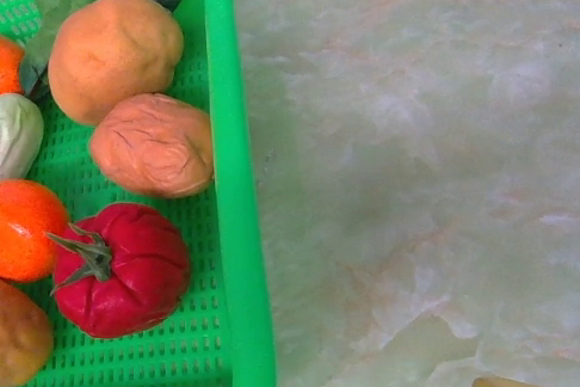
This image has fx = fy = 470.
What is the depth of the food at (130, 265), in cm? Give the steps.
True span ≈ 7.1 cm
Edges: (53, 297), (184, 244)
Apparent span = √((184 - 53)² + (297 - 244)²) = 141 px
Distance from the camera = focal length × true span / apparent span = 470 × 7.1 / 141 = 23.7 cm
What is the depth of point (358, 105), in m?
0.30
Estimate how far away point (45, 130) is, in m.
0.36
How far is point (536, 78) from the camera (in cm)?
27.4
